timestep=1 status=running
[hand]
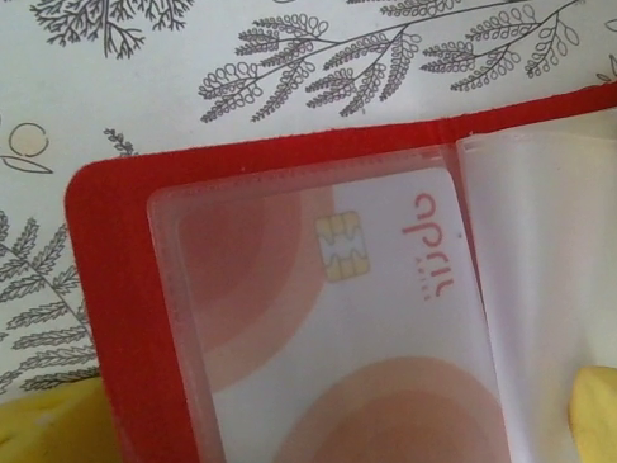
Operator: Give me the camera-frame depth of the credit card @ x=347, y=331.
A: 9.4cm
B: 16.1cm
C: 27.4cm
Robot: A
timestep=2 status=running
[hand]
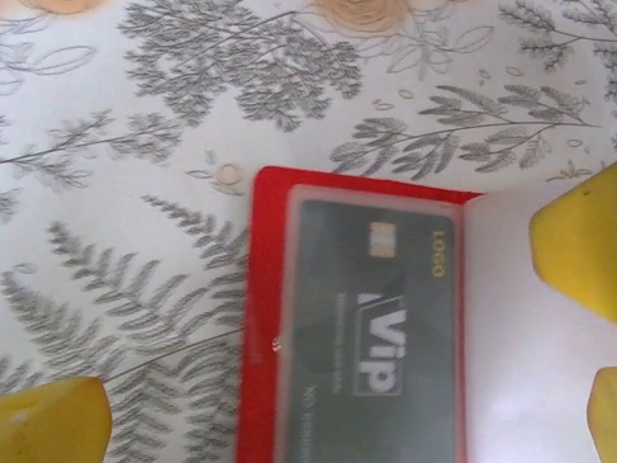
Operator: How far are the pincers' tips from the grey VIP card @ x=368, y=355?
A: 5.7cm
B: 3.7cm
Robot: A
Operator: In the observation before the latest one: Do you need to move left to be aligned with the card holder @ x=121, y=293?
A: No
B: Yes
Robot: B
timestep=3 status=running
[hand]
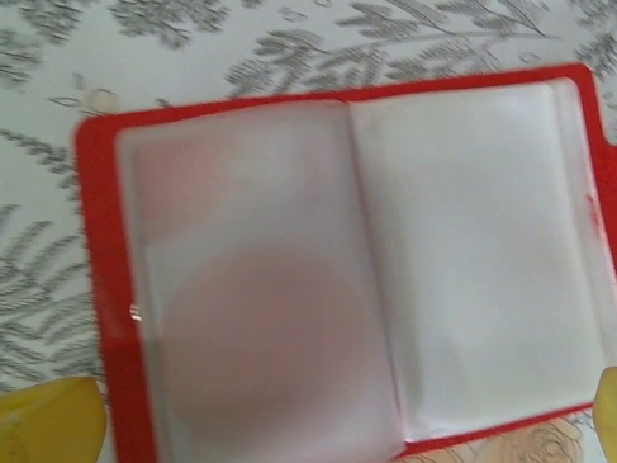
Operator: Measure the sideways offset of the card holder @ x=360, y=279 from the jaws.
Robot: 0.4cm right.
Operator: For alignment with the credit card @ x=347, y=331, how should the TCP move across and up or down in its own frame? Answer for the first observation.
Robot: 0.0cm left, 1.1cm up.
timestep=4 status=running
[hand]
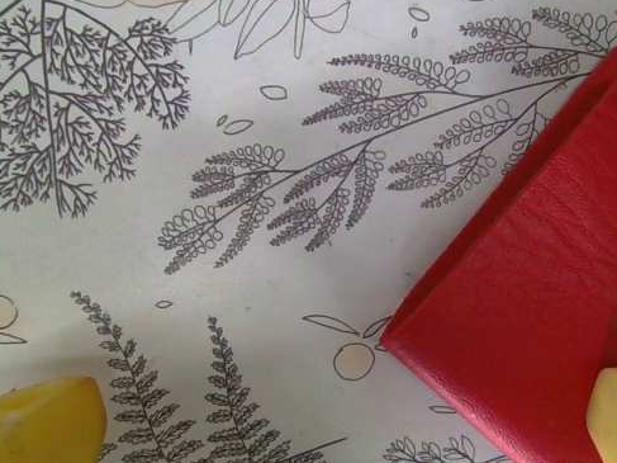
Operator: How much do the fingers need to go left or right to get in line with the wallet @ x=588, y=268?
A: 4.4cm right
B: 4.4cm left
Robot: A
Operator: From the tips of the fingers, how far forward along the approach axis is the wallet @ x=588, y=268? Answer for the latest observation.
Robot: 0.8cm.
